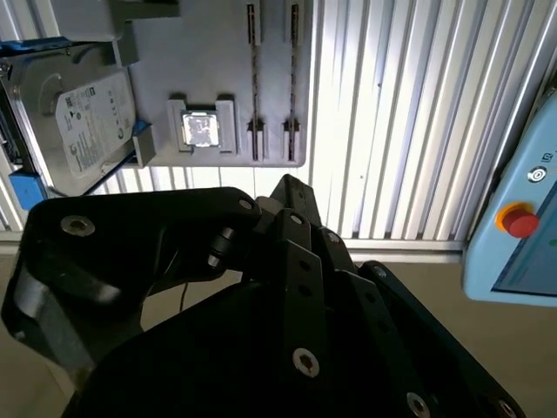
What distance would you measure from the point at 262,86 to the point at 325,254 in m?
0.253

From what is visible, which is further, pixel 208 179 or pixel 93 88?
pixel 208 179

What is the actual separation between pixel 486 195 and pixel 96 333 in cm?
42.6

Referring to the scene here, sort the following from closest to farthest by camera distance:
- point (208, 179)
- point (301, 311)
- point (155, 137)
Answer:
point (301, 311) → point (155, 137) → point (208, 179)

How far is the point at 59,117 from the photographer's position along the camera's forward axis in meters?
0.229

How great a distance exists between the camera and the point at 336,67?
324mm

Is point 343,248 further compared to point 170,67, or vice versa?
point 170,67

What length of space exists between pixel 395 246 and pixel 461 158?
0.129 m

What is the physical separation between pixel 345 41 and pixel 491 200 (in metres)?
0.226

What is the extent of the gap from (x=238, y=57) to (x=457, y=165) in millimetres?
256

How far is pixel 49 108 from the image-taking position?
219mm

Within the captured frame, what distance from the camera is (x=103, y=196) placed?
0.085 m

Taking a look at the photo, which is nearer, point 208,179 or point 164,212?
point 164,212

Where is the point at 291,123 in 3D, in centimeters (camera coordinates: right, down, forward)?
(1.4, -8.4, 33.9)

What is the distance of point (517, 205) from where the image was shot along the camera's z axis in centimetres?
35.1

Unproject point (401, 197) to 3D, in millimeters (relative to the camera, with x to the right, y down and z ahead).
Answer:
(142, -13, 395)

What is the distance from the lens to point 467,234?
1.379ft

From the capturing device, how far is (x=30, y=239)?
6.9 centimetres

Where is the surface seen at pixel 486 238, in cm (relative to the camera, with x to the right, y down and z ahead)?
(22.8, 3.3, 37.3)

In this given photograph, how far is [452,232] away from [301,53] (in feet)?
0.926

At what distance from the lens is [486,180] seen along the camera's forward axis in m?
0.383

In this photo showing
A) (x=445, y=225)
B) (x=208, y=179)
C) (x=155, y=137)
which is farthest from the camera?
(x=445, y=225)

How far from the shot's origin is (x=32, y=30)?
31.3 centimetres
